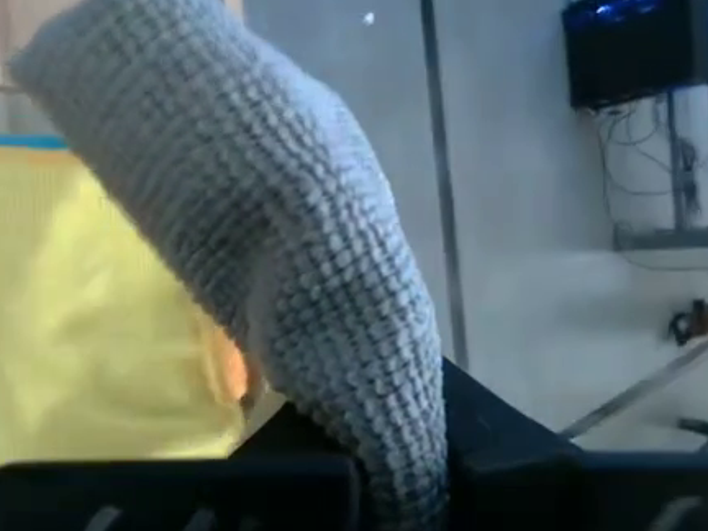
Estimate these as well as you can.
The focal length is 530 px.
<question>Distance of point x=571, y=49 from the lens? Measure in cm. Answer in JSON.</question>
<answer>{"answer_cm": 263.2}</answer>
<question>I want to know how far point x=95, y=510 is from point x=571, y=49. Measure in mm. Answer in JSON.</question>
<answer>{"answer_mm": 3006}</answer>
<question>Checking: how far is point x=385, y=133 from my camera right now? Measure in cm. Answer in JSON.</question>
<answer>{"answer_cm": 177.5}</answer>
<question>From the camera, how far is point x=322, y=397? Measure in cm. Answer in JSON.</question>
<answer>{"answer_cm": 7.0}</answer>
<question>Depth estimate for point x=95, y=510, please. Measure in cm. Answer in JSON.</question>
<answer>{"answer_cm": 3.5}</answer>
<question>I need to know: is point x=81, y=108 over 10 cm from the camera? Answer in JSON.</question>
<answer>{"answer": false}</answer>
